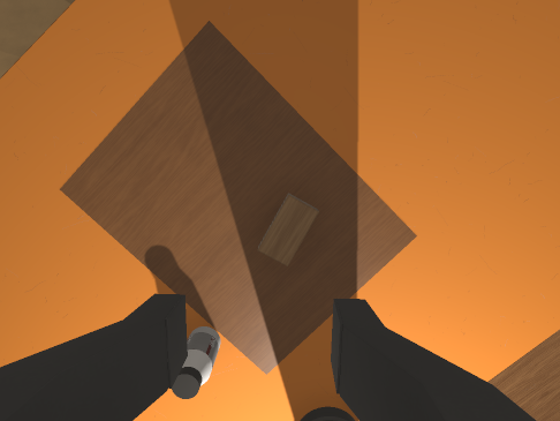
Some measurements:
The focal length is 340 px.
### What is the distance between the camera and the block near x=288, y=230? (in mm)
408 mm.

### I want to know how far the point at x=51, y=194 is from the camera. (in mm)
428 mm.

### Please report the distance between the lens and the point at x=214, y=39. (in mm)
396 mm.

### What's the distance from my viewpoint to the bottle near x=197, y=362? (in mm)
385 mm.

### depth of the point at x=14, y=271
(in mm)
445 mm.

### How far is the block near x=288, y=230 to the point at x=214, y=39? (in mm)
235 mm.

